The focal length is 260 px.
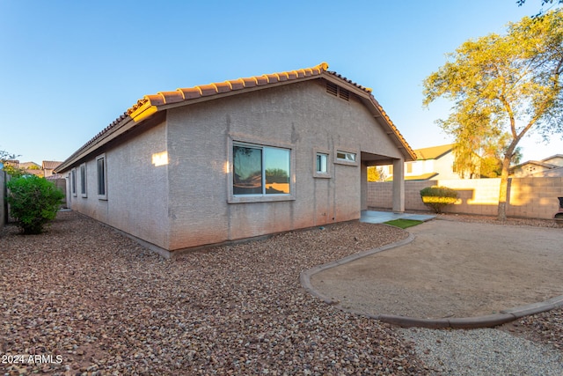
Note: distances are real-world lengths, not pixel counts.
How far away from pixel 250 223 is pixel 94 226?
6.81 meters

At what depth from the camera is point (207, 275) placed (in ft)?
15.6

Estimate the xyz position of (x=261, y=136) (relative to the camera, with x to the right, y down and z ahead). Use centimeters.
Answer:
(-55, -144, 715)

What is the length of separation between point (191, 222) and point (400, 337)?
460cm

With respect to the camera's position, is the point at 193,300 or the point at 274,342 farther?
the point at 193,300

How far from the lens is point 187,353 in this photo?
247 centimetres

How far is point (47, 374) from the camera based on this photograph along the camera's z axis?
2.04 meters

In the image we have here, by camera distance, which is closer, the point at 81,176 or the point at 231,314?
the point at 231,314

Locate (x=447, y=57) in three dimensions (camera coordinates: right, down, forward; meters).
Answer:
(8.04, -6.31, 12.51)

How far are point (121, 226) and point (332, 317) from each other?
750 cm

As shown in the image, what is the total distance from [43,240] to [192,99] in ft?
19.5

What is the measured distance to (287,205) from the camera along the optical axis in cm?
786

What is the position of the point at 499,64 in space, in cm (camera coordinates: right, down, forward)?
(965, -546, 1144)

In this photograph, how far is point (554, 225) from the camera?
1084cm

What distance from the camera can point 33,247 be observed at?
20.6 ft

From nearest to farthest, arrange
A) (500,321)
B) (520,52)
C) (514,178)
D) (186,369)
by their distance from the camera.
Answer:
(186,369)
(500,321)
(520,52)
(514,178)

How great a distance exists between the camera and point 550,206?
11906 millimetres

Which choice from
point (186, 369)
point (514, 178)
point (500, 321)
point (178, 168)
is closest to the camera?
point (186, 369)

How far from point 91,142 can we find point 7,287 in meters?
6.86

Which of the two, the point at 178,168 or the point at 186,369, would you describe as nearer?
the point at 186,369

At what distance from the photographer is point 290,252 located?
632 centimetres

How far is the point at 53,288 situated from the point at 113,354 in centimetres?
233

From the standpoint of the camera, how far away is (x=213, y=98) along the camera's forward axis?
19.3 ft
